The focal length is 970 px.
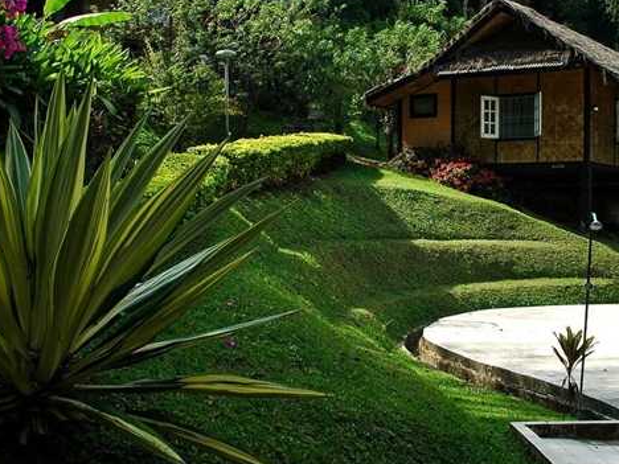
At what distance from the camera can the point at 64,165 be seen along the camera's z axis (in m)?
3.46

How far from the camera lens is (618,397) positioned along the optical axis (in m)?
7.77

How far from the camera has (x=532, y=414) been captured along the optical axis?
24.8ft

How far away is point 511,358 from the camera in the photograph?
976 cm

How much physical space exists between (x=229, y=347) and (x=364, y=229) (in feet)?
36.3

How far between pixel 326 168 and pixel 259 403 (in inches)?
568

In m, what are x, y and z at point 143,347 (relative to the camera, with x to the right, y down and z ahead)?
(-0.67, 0.47, 3.92)

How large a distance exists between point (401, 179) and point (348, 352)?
1419cm

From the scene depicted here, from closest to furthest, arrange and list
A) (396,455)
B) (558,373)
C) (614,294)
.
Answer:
1. (396,455)
2. (558,373)
3. (614,294)

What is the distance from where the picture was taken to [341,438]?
16.4 feet

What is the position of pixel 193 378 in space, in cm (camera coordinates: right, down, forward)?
(-45, 57, 374)

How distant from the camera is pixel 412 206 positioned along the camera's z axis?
18633 mm

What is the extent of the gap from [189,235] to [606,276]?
16418 millimetres

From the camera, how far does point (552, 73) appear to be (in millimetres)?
22193

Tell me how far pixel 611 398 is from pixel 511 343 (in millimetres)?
3468

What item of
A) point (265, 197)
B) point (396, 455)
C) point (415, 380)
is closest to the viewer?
point (396, 455)

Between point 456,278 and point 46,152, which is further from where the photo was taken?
point 456,278

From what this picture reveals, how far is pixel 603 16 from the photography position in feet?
136

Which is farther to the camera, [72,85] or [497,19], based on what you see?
[497,19]

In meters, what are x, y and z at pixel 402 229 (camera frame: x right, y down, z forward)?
(1.70, -0.05, 17.59)

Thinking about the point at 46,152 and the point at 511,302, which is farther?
the point at 511,302

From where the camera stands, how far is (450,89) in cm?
2388

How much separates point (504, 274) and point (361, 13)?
2106 cm
